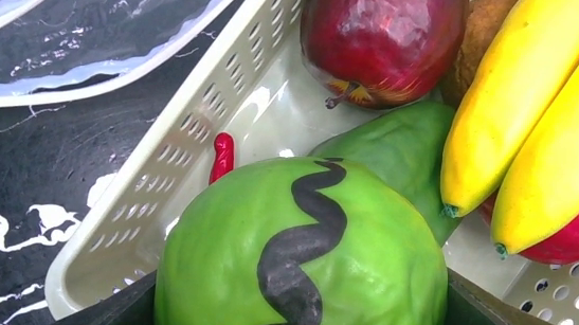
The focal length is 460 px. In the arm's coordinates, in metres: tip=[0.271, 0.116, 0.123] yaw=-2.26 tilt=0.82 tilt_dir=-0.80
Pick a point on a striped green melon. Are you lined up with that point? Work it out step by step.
Striped green melon: pixel (300, 307)
Spot straight below the gripper: (285, 270)
Error right in the image ≈ -0.001 m
Error up in the image ≈ 0.002 m
Image right, in the arm's axes = (cos(yaw), sin(yaw)) = (cos(-2.26), sin(-2.26)) = (-0.636, -0.772)
Image up, in the arm's axes = (-sin(yaw), cos(yaw)) = (0.772, -0.636)
Move = error right × image right + error up × image up = -0.001 × (-0.636, -0.772) + 0.002 × (0.772, -0.636) = (0.002, -0.001) m
Goal = tip + move = (0.271, 0.116) + (0.002, -0.001) = (0.273, 0.115) m
Length of the move = √(0.002² + (-0.001)²) = 0.002 m
Lined up (within 0.02 m)? 0.002 < 0.02, so yes
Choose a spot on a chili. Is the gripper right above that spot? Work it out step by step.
Chili: pixel (223, 157)
Spot straight below the gripper: (285, 270)
Error right in the image ≈ -0.025 m
Error up in the image ≈ 0.043 m
Image right, in the arm's axes = (cos(yaw), sin(yaw)) = (cos(-2.26), sin(-2.26)) = (-0.636, -0.772)
Image up, in the arm's axes = (-sin(yaw), cos(yaw)) = (0.772, -0.636)
Move = error right × image right + error up × image up = -0.025 × (-0.636, -0.772) + 0.043 × (0.772, -0.636) = (0.049, -0.008) m
Goal = tip + move = (0.271, 0.116) + (0.049, -0.008) = (0.320, 0.108) m
Length of the move = √(0.049² + (-0.008)²) = 0.050 m
Lined up (within 0.02 m)? 0.050 ≥ 0.02, so no
